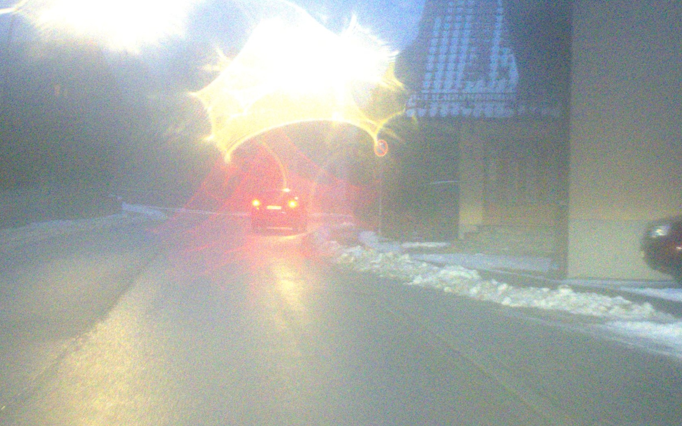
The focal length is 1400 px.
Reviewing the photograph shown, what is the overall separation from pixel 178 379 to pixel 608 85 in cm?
1346

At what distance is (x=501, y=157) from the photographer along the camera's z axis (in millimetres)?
32075

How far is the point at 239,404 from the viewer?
1017 centimetres

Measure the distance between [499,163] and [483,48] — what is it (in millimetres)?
2635

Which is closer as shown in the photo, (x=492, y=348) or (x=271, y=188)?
(x=492, y=348)

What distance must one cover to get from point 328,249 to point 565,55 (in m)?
7.07

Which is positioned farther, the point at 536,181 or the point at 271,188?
the point at 271,188

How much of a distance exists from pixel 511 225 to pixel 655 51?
9420mm

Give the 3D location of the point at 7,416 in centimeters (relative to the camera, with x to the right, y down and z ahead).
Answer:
(-225, 136, 949)

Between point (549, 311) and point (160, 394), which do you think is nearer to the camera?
point (160, 394)

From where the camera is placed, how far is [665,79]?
2298 centimetres

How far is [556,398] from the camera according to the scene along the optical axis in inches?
416

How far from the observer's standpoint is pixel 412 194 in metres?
36.0

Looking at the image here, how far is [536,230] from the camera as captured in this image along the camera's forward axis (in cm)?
3079

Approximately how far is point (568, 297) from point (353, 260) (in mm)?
9361

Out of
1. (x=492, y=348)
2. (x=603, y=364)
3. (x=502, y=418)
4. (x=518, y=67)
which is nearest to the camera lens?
(x=502, y=418)

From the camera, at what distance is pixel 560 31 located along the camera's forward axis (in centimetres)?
2555

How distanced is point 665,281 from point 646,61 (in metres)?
3.61

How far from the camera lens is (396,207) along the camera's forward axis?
36.0 m

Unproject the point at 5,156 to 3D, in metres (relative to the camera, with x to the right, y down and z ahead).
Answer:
(-9.17, -1.55, 38.47)

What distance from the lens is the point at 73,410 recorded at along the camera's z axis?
970 centimetres

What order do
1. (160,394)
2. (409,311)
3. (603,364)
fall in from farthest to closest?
1. (409,311)
2. (603,364)
3. (160,394)

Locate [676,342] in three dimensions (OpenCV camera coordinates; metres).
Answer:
(3.51, 1.35, 14.66)
